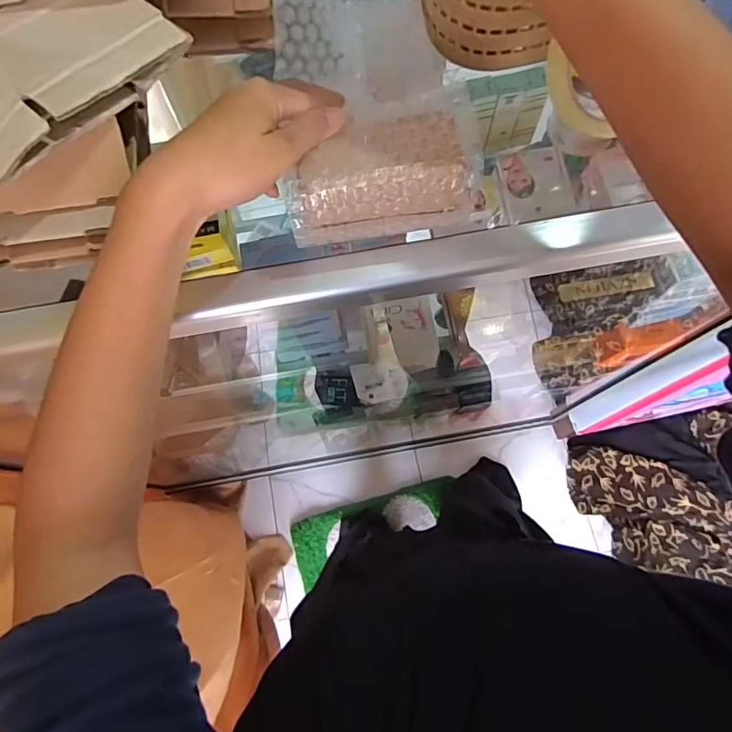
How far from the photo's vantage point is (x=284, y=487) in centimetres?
130.9

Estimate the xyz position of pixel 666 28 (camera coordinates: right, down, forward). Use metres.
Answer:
(0.125, -0.141, 0.213)

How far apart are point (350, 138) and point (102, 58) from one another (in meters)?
0.149

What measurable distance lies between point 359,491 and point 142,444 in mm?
1057

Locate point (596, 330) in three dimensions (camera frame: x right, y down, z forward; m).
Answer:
(0.610, -0.093, 1.351)

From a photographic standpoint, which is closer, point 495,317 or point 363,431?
point 363,431

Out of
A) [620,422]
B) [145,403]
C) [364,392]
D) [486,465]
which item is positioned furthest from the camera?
[486,465]

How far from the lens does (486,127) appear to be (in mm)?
593

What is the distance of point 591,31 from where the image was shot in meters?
0.229

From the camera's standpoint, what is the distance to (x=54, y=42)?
29.7cm

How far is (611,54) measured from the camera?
0.753 ft

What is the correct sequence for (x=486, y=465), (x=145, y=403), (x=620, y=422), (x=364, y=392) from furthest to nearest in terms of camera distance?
1. (x=486, y=465)
2. (x=620, y=422)
3. (x=364, y=392)
4. (x=145, y=403)

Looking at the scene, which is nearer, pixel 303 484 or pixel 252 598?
pixel 252 598

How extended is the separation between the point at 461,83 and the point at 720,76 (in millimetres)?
394

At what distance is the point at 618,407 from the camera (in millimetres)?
1062

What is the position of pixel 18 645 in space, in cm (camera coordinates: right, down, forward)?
(-15.9, 12.8, 23.4)

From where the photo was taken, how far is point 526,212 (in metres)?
0.570

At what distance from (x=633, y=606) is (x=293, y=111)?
32.7 cm

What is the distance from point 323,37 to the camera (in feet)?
1.204

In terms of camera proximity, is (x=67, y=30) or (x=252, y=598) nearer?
(x=67, y=30)

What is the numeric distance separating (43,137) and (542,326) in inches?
50.47

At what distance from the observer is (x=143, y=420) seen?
0.974 ft

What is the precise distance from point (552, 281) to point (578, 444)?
0.438 metres
